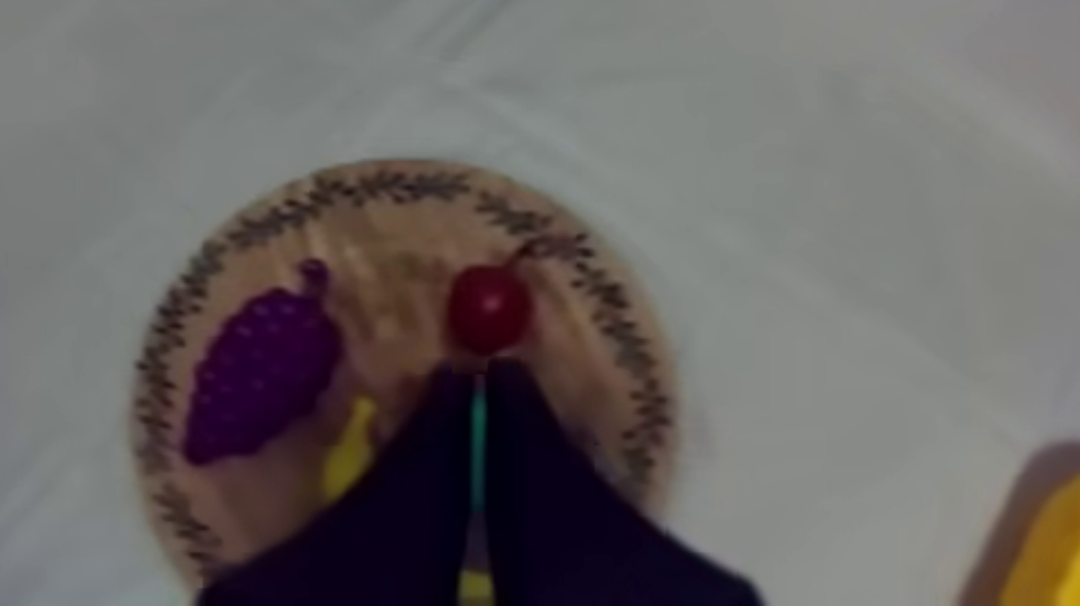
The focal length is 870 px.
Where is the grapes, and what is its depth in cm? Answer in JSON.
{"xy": [263, 377], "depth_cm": 42.8}
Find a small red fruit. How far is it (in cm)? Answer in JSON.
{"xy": [488, 306], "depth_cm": 44.8}
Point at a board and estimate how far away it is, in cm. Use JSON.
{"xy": [408, 223], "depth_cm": 50.8}
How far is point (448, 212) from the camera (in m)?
0.51
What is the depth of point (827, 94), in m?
0.54
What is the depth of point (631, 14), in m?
0.56
